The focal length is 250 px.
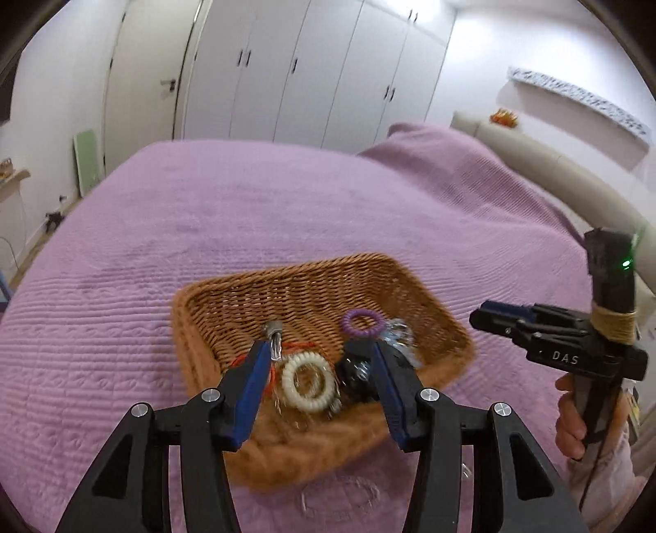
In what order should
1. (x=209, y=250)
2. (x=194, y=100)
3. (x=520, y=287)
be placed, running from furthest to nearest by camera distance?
1. (x=194, y=100)
2. (x=520, y=287)
3. (x=209, y=250)

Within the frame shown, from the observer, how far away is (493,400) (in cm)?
26.1

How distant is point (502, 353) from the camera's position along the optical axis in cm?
33.8

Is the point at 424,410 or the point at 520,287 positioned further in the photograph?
the point at 520,287

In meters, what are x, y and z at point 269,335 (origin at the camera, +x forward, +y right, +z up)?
(0.243, -0.053, -0.055)

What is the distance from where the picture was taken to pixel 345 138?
189.4cm

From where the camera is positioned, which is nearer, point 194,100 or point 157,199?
point 157,199

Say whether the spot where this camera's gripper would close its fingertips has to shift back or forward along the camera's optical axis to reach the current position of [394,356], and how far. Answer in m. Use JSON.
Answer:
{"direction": "back", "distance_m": 0.027}

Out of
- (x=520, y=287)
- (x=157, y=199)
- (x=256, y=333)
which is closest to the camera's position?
(x=256, y=333)

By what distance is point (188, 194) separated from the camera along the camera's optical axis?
0.500 meters

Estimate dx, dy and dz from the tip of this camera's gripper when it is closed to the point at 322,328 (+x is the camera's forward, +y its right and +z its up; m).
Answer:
(0.154, -0.001, -0.020)

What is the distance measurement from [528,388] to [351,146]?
2144 mm

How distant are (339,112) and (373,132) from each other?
0.373 m

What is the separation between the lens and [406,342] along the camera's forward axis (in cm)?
28.8

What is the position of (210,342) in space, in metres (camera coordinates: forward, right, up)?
(0.231, -0.112, -0.062)

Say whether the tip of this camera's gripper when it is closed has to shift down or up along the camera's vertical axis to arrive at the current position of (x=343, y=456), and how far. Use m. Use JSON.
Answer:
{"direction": "down", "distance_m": 0.082}

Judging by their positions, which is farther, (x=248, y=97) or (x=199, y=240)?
(x=248, y=97)

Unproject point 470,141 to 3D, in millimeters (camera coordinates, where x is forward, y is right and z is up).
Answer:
(1026, 779, 737)

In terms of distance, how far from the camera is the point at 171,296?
0.892ft

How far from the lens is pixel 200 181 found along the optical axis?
57.0 cm

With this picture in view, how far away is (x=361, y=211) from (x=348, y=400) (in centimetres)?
52.1

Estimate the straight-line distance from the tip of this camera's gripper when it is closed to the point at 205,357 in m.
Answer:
0.115

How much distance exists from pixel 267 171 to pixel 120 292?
1.975ft

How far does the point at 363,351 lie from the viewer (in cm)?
20.7

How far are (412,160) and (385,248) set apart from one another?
956 mm

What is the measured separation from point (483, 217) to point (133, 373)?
114.7cm

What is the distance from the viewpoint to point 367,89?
1635mm
